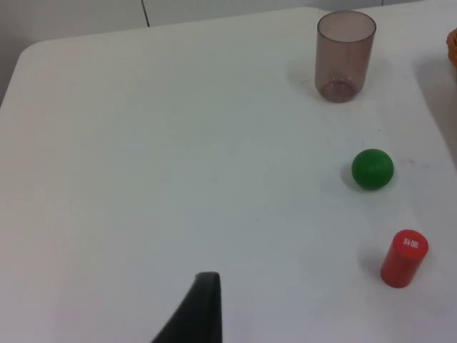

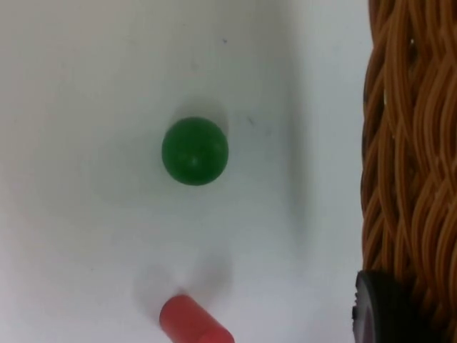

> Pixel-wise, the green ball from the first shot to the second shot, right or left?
left
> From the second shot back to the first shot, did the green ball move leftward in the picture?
no
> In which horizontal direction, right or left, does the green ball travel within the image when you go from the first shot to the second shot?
left
